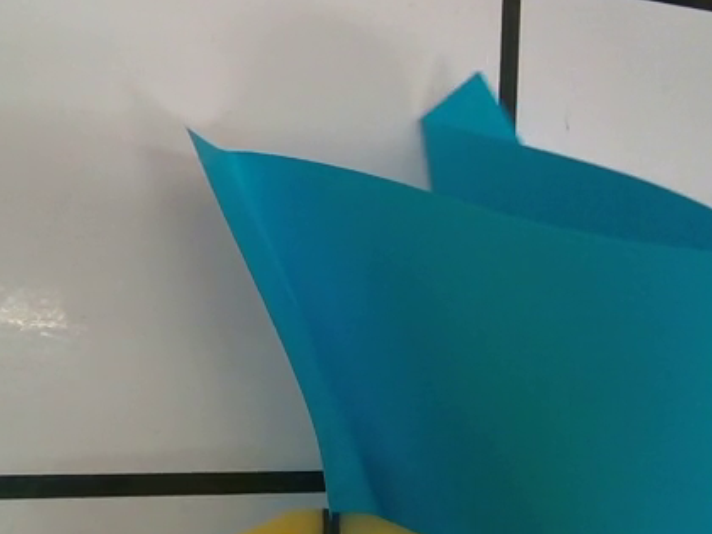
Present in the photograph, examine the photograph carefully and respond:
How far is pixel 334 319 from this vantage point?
120 millimetres

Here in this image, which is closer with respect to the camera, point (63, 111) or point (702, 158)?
point (63, 111)

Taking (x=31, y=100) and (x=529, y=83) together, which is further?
(x=529, y=83)

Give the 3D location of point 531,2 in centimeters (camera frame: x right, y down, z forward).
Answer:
(3.5, -5.2, 13.7)

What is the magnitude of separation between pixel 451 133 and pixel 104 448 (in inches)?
3.34

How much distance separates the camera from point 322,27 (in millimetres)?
124

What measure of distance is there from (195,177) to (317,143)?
0.023 metres

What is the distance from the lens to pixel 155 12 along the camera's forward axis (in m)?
0.116

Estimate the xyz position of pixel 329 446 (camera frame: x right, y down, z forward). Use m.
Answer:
(-0.005, 0.032, 0.119)

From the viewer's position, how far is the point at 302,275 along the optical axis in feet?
0.391

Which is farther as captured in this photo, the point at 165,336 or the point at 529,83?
the point at 529,83

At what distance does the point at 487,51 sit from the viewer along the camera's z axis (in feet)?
0.438

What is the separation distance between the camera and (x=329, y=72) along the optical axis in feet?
0.408

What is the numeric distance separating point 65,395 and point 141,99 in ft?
0.171

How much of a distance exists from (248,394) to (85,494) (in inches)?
1.26

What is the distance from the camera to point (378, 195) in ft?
0.395

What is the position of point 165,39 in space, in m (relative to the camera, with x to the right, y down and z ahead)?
(-0.033, -0.039, 0.116)

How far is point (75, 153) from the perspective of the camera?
0.111m

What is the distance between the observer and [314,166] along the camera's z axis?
0.119 m

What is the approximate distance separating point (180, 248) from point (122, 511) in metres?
0.046
